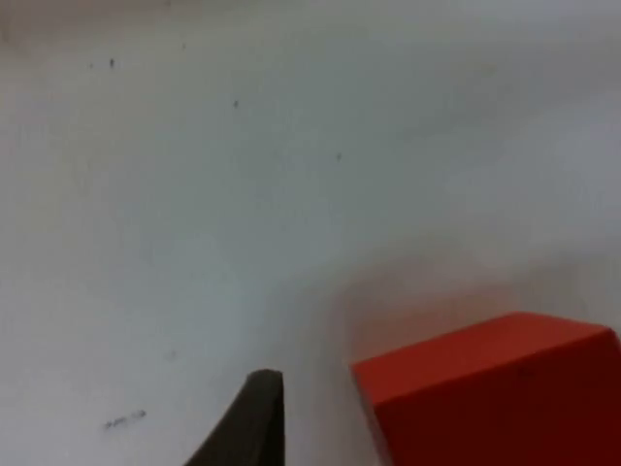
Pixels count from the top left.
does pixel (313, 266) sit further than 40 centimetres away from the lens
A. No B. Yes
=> A.
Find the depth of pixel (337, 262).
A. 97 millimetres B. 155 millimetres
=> B.
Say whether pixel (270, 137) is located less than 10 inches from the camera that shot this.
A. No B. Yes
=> B.
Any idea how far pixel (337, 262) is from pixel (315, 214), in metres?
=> 0.014 metres
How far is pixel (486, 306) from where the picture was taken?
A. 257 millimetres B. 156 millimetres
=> B.
